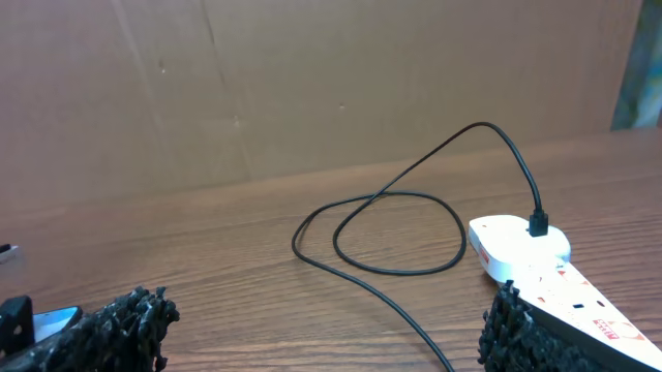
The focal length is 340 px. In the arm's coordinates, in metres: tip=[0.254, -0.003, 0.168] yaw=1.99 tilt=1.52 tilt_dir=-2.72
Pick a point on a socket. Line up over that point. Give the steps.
Socket: at (528, 253)
Spot straight below the gripper: below the picture
Offset right in the picture ~ 0.150 m
Offset up in the picture ~ 0.158 m
Picture right, in the arm's axes = (cos(yaw), sin(yaw)) = (cos(1.99), sin(1.99)) = (-0.407, 0.913)
Picture up, in the arm's axes = (-sin(yaw), cos(yaw)) = (-0.913, -0.407)
Move = offset right * picture right + offset up * picture up = 0.150 * (-0.407, 0.913) + 0.158 * (-0.913, -0.407) = (-0.205, 0.073) m
New position = tip + move = (0.254, -0.003) + (-0.205, 0.073) = (0.049, 0.070) m
Length of the move = sqrt((-0.205)**2 + 0.073**2) = 0.218 m
Lined up before moving (within 0.02 m)? 0.218 >= 0.02, so no
